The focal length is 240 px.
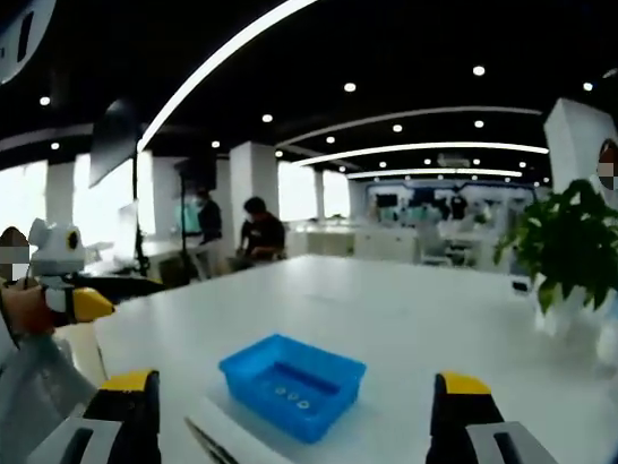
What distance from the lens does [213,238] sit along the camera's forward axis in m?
2.452

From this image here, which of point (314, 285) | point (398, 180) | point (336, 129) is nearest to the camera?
point (314, 285)

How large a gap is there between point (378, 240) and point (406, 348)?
8.078ft

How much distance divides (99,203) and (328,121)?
4.144 m

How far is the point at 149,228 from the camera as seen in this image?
3.625 metres

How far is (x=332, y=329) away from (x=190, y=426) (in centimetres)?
34.7

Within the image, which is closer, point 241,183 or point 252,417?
point 252,417

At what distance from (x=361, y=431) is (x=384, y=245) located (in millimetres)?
2635

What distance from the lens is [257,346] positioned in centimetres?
33.1

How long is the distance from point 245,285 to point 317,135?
4.098 m

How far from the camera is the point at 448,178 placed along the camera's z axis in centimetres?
513.2

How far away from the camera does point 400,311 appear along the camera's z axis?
1.812 ft

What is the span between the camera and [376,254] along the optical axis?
9.117 feet

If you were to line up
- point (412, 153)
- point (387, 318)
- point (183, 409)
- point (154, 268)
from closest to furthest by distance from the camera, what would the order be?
point (183, 409), point (387, 318), point (154, 268), point (412, 153)

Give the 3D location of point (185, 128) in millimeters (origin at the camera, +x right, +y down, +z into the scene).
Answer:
(-2044, -1821, 3410)

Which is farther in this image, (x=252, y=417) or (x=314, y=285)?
(x=314, y=285)

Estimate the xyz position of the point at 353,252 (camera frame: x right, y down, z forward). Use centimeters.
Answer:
(62.0, 28.4, 327.6)

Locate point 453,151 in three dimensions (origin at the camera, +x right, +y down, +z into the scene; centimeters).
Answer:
(325.4, -190.8, 450.6)

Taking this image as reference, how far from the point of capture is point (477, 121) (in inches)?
113.88

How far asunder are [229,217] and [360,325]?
4.554 meters

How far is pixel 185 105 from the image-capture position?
9.088 ft

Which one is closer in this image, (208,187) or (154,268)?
(208,187)

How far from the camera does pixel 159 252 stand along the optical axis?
195.0 centimetres
